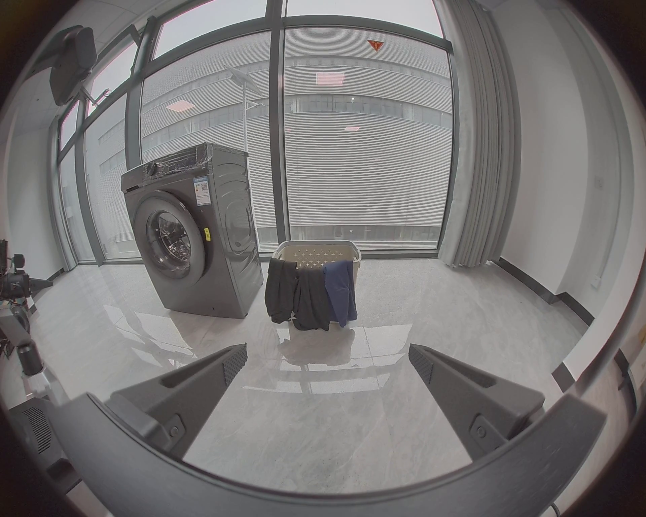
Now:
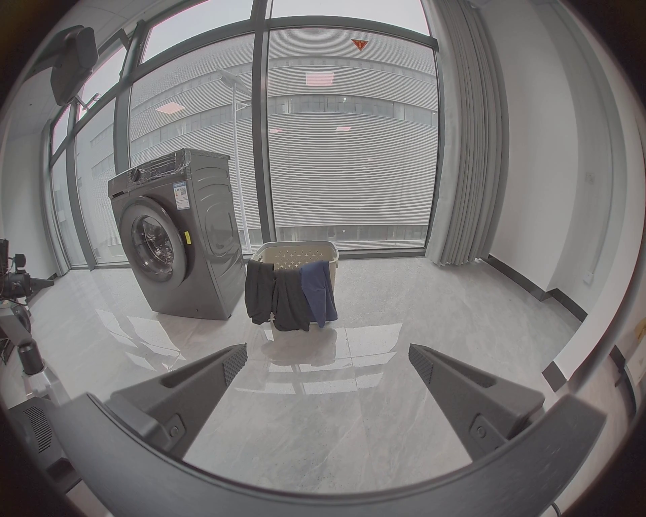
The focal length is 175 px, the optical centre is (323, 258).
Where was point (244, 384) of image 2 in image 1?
[264, 383]
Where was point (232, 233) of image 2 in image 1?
[250, 231]
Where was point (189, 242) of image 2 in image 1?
[208, 239]
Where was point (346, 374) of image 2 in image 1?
[367, 373]
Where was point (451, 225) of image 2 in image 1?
[465, 227]
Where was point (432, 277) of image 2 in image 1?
[445, 279]
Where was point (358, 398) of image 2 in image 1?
[380, 396]
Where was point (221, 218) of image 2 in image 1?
[240, 215]
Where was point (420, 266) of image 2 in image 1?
[433, 268]
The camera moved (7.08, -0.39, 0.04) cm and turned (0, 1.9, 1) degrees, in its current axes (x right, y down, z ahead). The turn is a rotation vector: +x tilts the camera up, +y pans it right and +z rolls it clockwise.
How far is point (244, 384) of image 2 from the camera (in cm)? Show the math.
In image 1: (264, 383)
Lens distortion: too large to triangulate
Depth by eye ≈ 54.5 cm
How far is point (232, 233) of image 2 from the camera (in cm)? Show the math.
In image 1: (250, 231)
Lens distortion: too large to triangulate
Depth by eye ≈ 94.8 cm
